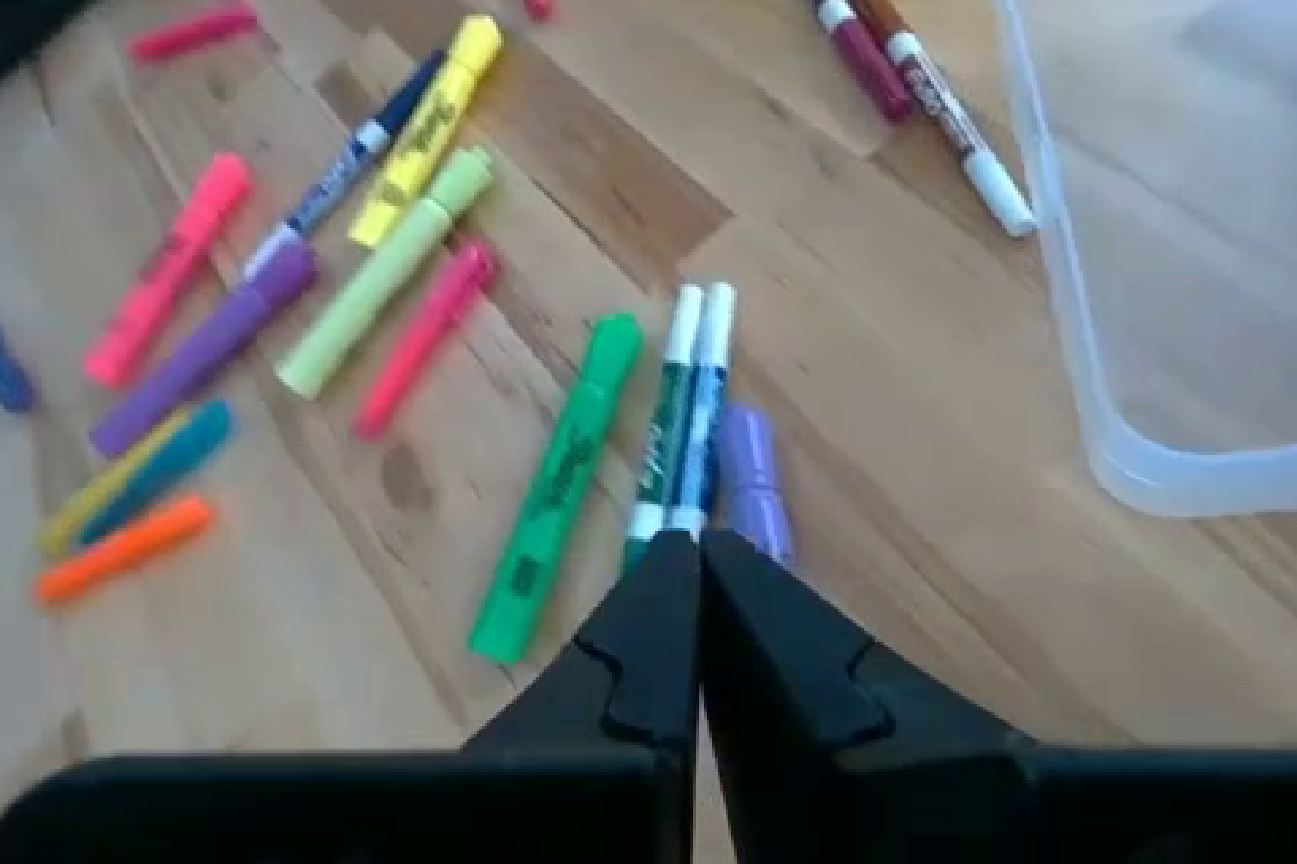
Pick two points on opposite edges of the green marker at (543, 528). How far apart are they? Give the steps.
Actual span ~ 11.9 cm
Endpoints: (491, 660), (630, 316)
Span in the image = sqrt((630 - 491)**2 + (660 - 316)**2) = 371 px
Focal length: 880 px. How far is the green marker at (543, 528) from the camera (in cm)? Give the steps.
Distance = focal length * actual span / span in the image = 880 * 11.9 / 371 = 28.2 cm
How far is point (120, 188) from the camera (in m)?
0.454
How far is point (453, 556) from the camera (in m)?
0.298
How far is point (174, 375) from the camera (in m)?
0.361
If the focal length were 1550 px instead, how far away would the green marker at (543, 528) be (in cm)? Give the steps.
Distance = focal length * actual span / span in the image = 1550 * 11.9 / 371 = 49.7 cm
